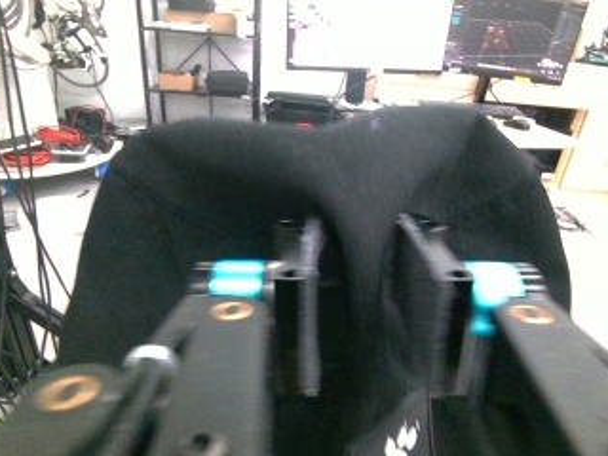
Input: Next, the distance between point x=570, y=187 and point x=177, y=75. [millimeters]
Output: ~2718 millimeters
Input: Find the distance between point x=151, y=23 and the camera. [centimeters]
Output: ~271.1 centimeters
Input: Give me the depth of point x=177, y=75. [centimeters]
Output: ~276.3 centimeters
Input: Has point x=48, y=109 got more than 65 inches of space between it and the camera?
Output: yes
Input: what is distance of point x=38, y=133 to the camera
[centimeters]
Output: ~229.5 centimeters
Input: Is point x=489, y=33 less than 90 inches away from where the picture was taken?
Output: yes
